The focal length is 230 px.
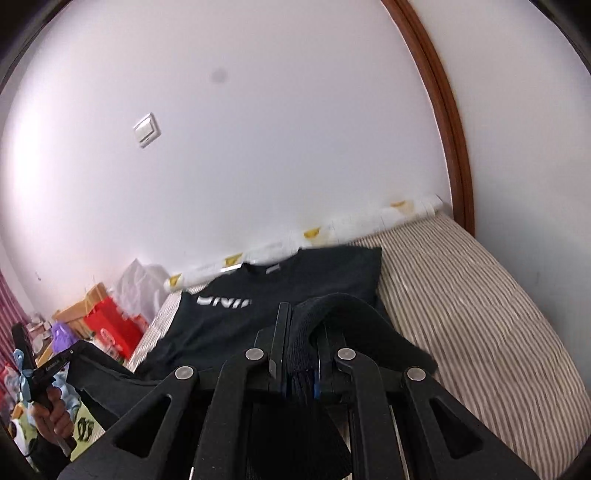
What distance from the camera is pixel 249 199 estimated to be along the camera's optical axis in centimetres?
59.5

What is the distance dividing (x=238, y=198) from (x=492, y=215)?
669mm

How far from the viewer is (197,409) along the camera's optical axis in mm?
58

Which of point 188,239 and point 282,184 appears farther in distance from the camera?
point 188,239

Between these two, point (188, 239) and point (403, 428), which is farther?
point (188, 239)

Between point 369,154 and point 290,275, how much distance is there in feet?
1.163

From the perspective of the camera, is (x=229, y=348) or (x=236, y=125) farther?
(x=236, y=125)

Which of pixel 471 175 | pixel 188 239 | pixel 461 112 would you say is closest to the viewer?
pixel 461 112

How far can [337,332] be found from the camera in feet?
0.317

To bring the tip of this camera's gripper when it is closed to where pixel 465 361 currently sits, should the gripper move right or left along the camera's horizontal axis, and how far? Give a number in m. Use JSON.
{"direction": "right", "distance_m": 0.210}

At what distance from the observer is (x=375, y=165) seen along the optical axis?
1.753 ft

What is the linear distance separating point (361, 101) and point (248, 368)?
1.894 feet

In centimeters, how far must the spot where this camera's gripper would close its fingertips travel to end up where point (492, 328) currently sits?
29.3

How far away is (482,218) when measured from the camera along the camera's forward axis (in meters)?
0.475

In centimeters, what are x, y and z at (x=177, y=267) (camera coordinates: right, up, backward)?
(-43.3, -5.4, -71.7)

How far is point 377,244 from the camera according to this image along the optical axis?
527mm

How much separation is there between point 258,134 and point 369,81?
1.012 feet

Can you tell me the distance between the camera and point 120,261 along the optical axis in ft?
2.367

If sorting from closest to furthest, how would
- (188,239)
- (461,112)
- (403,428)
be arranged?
(403,428) < (461,112) < (188,239)

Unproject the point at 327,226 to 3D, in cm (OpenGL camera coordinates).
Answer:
(6.8, 6.7, -60.9)

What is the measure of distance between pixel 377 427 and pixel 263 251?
60.5cm

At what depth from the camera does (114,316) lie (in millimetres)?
637

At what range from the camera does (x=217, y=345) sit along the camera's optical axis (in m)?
0.406

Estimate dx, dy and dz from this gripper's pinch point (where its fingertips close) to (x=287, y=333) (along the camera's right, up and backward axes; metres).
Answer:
(-0.008, 0.001, 0.033)

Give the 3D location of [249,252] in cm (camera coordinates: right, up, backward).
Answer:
(-15.2, -0.1, -65.3)

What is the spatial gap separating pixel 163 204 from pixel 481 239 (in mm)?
946

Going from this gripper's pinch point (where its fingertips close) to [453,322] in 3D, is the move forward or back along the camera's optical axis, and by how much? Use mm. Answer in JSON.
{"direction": "forward", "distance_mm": 143}
